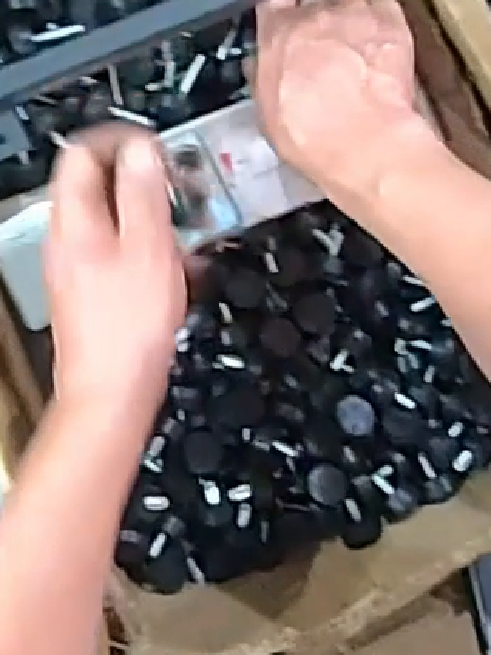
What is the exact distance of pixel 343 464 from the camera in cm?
65.3

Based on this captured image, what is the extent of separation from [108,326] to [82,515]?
8.8cm

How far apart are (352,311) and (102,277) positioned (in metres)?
0.252

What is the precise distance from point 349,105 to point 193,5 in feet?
0.329

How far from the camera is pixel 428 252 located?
1.446ft

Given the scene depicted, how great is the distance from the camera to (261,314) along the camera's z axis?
0.627 m

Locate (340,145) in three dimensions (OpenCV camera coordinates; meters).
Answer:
(0.051, -0.098, 0.476)

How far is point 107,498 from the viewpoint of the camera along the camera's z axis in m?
0.439

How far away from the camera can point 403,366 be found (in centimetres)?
66.0

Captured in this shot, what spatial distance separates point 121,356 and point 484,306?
17.2 centimetres

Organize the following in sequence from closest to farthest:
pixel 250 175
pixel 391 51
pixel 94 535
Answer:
pixel 94 535, pixel 391 51, pixel 250 175

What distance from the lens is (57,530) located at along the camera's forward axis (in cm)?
41.7

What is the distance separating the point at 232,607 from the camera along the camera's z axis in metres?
0.595

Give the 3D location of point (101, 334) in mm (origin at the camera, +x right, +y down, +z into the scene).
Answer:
(-70, 3, 433)

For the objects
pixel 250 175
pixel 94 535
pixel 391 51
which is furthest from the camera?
pixel 250 175

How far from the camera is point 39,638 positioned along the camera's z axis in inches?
15.95

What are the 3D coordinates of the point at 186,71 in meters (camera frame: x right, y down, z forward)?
(-0.042, -0.182, 0.620)

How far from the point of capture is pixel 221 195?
0.605m

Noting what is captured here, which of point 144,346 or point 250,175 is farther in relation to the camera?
point 250,175

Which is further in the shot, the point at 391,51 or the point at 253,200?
the point at 253,200

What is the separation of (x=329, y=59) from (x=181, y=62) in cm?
16.4

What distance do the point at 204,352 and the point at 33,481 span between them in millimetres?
219
